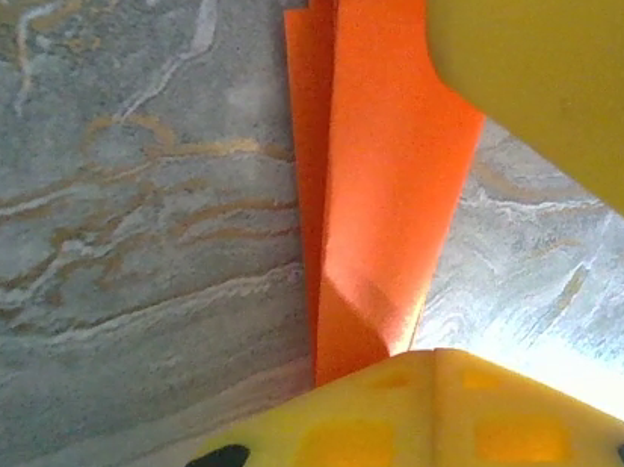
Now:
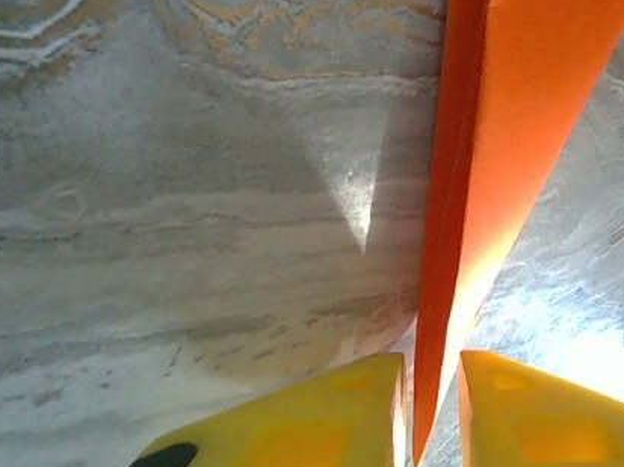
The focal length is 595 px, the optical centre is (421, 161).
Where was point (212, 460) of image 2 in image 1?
on the gripper
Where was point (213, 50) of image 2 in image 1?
[6, 321]
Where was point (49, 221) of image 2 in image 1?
out of view
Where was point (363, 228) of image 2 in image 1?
hidden
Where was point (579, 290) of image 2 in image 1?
hidden
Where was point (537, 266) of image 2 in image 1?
hidden
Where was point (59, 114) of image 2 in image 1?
out of view
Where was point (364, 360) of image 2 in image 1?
on the gripper
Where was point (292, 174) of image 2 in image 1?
[134, 409]
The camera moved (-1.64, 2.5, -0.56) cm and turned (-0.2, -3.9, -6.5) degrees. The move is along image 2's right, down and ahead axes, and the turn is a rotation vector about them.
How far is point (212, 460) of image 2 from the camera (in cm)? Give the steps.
In image 1: it moves with the camera, so can't triangulate
Depth by eye ≈ 6.0 cm
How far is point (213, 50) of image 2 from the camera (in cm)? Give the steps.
In image 1: (6, 321)
Lens distortion: too large to triangulate
Depth by eye ≈ 7.0 cm
